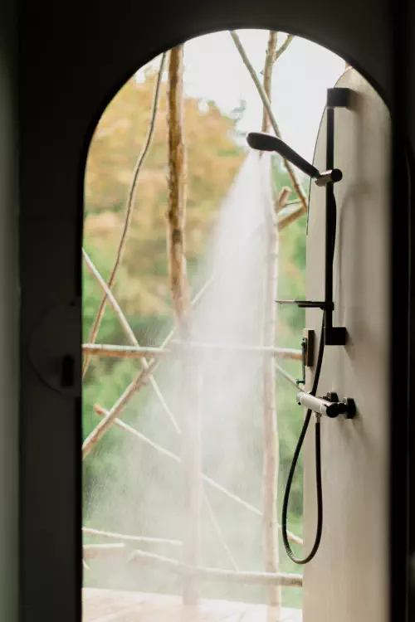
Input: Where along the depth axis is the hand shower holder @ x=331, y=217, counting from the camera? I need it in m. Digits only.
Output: 2.453
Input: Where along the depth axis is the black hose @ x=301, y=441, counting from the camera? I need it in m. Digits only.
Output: 2.666
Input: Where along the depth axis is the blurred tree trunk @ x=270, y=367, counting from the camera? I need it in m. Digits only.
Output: 3.249
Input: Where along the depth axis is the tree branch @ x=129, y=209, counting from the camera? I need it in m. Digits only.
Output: 3.253
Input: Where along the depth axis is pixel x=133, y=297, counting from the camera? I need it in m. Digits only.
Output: 3.326
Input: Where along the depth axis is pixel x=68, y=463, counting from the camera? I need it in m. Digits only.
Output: 2.161
